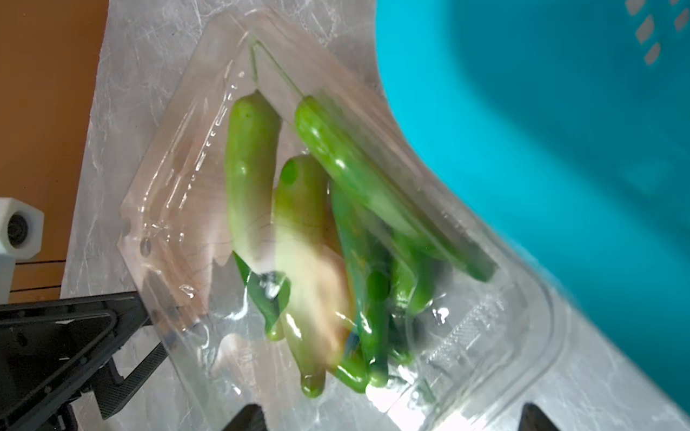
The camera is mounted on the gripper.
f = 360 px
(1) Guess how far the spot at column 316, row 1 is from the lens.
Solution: Roughly 0.222 m
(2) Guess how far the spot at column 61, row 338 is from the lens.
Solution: Roughly 0.208 m
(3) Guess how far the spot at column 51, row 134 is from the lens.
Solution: Roughly 0.453 m
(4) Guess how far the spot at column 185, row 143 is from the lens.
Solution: Roughly 0.312 m
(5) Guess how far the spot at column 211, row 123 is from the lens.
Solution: Roughly 0.289 m
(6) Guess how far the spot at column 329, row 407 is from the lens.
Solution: Roughly 0.208 m
